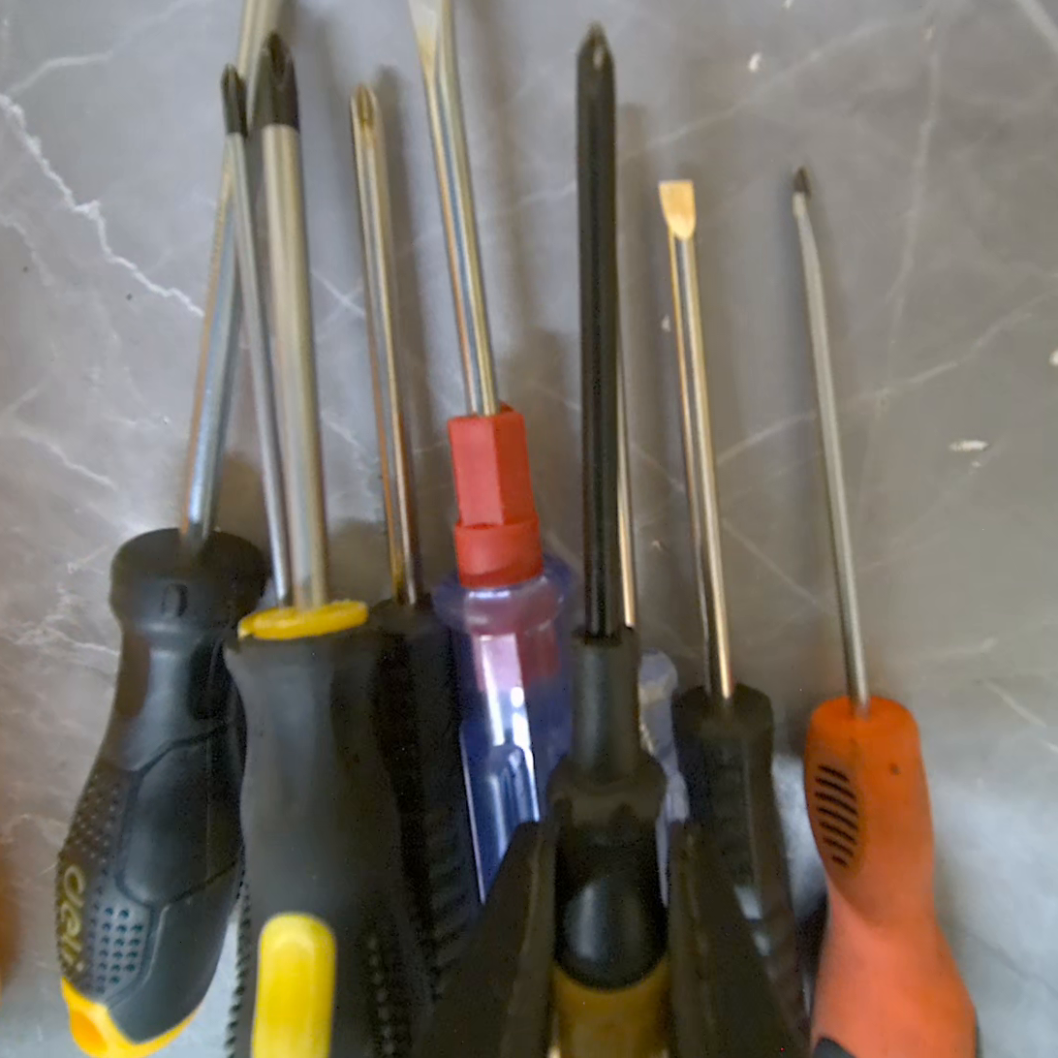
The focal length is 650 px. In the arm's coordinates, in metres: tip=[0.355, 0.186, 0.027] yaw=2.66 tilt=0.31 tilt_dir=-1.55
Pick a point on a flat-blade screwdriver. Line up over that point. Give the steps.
Flat-blade screwdriver: at (503, 597)
Spot straight below the gripper: (608, 769)
Error right in the picture ~ -0.014 m
Error up in the picture ~ 0.035 m
Picture right, in the arm's axes = (cos(yaw), sin(yaw)) = (cos(2.66), sin(2.66)) = (-0.886, 0.463)
Picture up, in the arm's axes = (-sin(yaw), cos(yaw)) = (-0.463, -0.886)
Move = error right * picture right + error up * picture up = -0.014 * (-0.886, 0.463) + 0.035 * (-0.463, -0.886) = (-0.004, -0.037) m
Goal = tip + move = (0.355, 0.186) + (-0.004, -0.037) = (0.351, 0.149) m
Distance to move = sqrt((-0.004)**2 + (-0.037)**2) = 0.037 m
Lined up before the move (within 0.02 m)? 0.037 >= 0.02, so no
